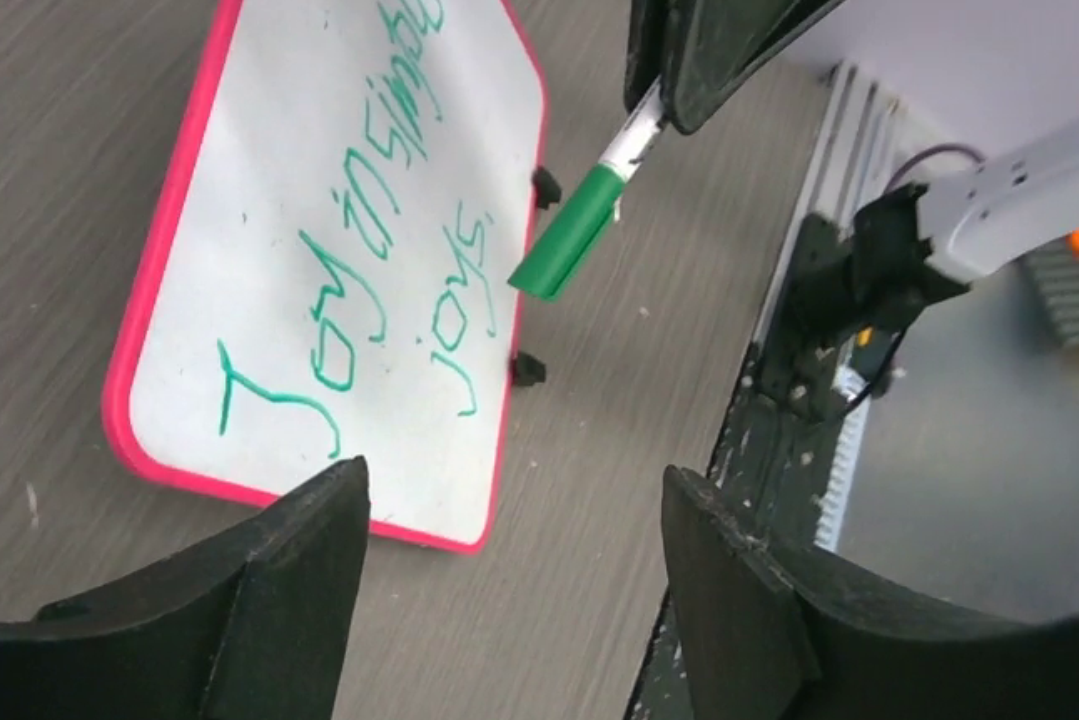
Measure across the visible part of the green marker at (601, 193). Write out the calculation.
Physical size ≈ 6.2 cm
Edge pixels: (529, 292), (662, 110)
Size in the image = sqrt((662 - 529)^2 + (292 - 110)^2) = 225 px
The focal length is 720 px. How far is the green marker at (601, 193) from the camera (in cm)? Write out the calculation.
Depth = focal length * physical size / size in the image = 720 * 6.2 / 225 = 19.8 cm
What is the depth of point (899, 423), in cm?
64.5
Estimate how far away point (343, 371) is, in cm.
31.3
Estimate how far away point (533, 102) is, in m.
0.521
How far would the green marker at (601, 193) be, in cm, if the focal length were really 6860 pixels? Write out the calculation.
Depth = focal length * physical size / size in the image = 6860 * 6.2 / 225 = 189.0 cm
